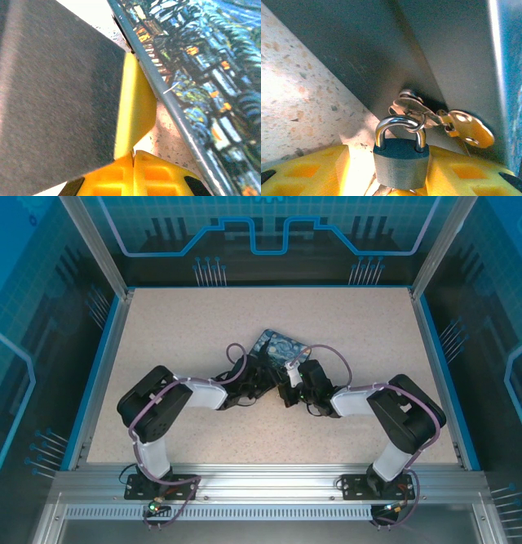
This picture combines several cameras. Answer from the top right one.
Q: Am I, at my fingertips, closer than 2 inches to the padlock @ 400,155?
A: yes
